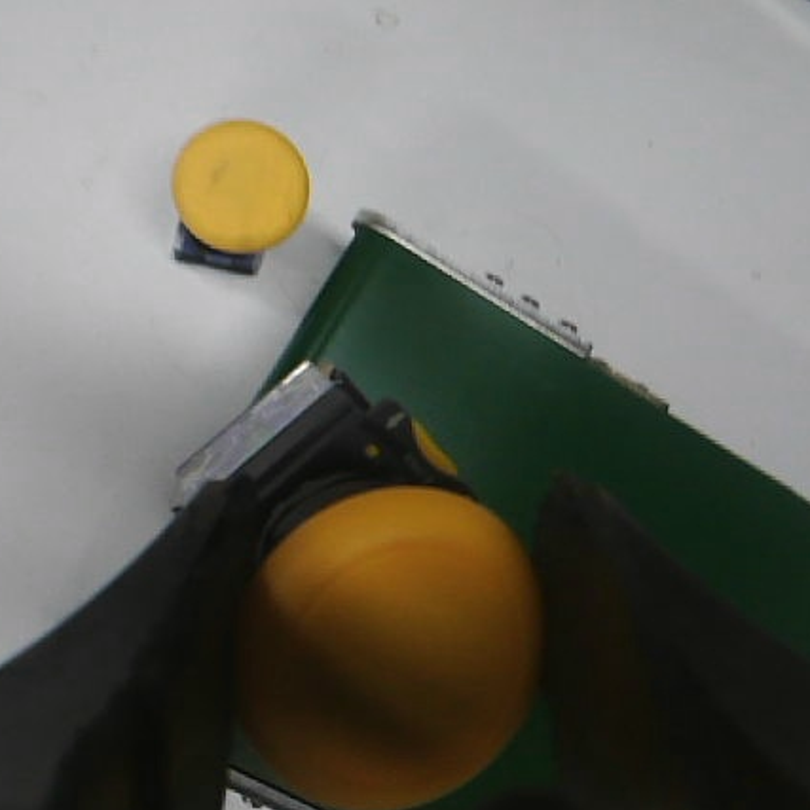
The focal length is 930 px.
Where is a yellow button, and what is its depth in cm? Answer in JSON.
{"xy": [241, 186], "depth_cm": 26.0}
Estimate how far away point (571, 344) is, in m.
0.28
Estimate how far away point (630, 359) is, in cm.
36.5
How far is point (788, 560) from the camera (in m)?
0.30
